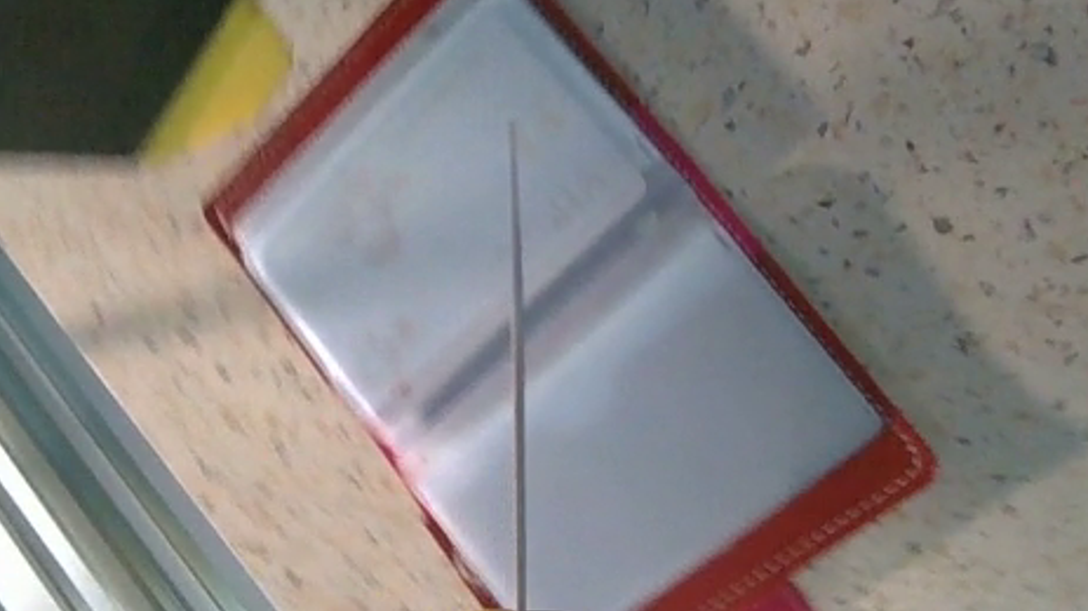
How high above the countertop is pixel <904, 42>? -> 0 mm
